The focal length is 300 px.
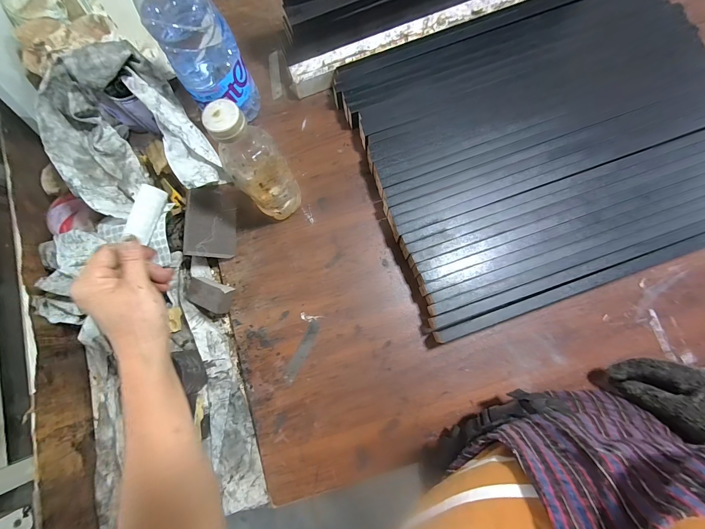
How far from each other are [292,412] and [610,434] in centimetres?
36.7

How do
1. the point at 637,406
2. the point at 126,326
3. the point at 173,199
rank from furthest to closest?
the point at 173,199, the point at 637,406, the point at 126,326

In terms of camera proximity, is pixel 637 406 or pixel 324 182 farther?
pixel 324 182

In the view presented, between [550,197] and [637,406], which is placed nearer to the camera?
[637,406]

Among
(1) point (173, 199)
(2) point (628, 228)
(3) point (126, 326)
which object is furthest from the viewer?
(1) point (173, 199)

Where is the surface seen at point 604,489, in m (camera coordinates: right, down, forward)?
(0.161, 0.143, 0.192)

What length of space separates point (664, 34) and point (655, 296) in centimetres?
42.7

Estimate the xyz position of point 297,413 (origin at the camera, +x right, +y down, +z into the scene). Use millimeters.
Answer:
(-79, 216, 436)

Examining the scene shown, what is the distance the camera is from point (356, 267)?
18.65 inches

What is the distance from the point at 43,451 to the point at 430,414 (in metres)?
0.497

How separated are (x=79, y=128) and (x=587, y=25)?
0.829 meters

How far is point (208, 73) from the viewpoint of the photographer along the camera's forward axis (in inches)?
17.01

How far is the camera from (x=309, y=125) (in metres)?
0.534

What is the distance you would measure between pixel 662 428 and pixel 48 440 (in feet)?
2.353

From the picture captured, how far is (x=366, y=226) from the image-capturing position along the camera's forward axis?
1.608ft

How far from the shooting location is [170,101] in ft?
1.510

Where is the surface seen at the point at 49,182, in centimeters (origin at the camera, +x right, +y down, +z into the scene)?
(-50.9, -13.7, 50.5)

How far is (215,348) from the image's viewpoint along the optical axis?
1.506 ft

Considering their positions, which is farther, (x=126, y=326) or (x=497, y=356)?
(x=497, y=356)

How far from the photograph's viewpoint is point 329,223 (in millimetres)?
492

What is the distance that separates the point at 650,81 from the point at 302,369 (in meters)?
0.707

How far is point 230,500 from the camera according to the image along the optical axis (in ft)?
1.416

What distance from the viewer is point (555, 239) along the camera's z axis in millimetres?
431
